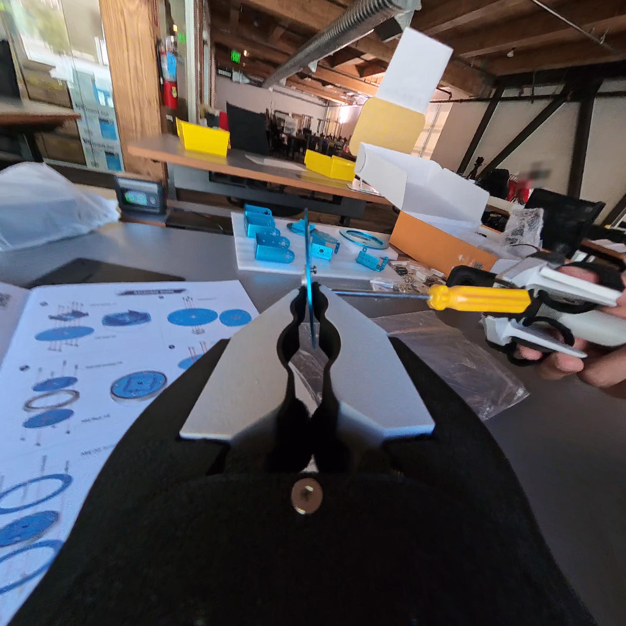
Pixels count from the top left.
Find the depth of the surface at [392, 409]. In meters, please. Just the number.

0.070

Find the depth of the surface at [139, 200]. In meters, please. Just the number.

0.479

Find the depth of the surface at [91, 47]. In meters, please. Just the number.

2.701

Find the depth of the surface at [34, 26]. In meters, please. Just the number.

2.540

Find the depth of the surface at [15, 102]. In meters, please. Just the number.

1.242

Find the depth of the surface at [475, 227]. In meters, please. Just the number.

0.802

